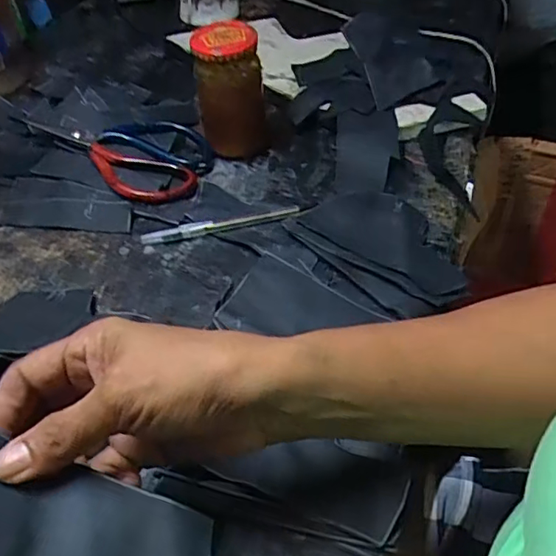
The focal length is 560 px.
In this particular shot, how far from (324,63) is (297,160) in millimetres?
134

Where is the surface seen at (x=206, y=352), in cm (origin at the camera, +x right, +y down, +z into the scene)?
(-2.9, 3.1, 22.8)

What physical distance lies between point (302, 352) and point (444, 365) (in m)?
0.068

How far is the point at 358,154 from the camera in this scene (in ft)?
1.684

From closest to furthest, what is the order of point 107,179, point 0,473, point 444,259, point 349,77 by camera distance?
point 0,473
point 444,259
point 107,179
point 349,77

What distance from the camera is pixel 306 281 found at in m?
0.410

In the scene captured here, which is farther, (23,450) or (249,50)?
(249,50)

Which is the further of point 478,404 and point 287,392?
point 478,404

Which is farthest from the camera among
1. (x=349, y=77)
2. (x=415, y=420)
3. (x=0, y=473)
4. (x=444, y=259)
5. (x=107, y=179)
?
(x=349, y=77)

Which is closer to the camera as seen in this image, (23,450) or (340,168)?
(23,450)

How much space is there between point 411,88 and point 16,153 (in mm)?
393

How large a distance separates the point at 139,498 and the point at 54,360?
0.233 ft

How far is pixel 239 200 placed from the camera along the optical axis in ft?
1.592

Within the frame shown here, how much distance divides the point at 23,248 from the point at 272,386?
1.061ft

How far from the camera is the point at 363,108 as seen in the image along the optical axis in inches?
21.65

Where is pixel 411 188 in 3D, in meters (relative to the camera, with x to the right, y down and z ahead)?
(0.119, -0.080, 0.494)

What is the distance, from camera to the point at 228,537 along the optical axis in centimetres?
29.5

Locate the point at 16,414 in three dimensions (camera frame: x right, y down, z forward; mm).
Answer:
(-113, 59, 241)

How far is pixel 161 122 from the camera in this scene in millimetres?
542

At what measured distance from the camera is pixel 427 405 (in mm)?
259

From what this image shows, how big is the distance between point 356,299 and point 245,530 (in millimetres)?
176

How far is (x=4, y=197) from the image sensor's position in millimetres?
510

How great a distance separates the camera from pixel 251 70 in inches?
19.66
